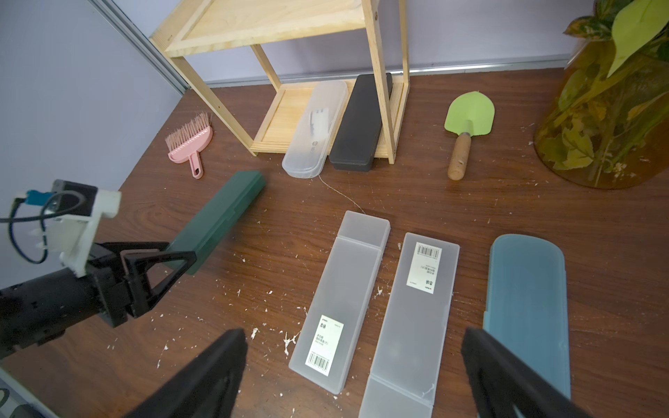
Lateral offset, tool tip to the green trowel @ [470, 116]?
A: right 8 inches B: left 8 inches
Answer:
A
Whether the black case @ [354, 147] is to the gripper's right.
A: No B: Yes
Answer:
B
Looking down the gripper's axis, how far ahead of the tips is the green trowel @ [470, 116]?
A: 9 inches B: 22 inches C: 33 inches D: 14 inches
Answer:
D
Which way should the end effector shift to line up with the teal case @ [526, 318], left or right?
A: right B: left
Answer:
A
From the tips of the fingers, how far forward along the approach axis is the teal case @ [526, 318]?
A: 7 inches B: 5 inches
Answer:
B
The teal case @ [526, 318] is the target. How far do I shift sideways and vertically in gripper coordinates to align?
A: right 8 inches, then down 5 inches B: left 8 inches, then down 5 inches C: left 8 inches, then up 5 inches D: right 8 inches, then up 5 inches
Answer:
A
